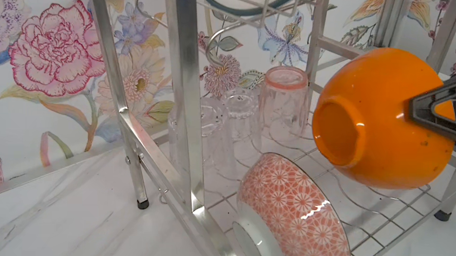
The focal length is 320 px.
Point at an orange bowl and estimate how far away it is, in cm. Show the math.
Pixel: (389, 154)
Endpoints: (367, 53), (392, 188)
Span in the image = sqrt((392 - 367)^2 + (188 - 53)^2) = 137 px
True span: about 10.4 cm
Depth = focal length * true span / span in the image = 320 * 10.4 / 137 = 24.3 cm
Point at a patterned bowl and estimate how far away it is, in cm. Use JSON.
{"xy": [288, 227], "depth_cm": 24.7}
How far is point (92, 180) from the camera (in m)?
0.494
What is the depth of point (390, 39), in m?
0.805
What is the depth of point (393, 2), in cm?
76.2
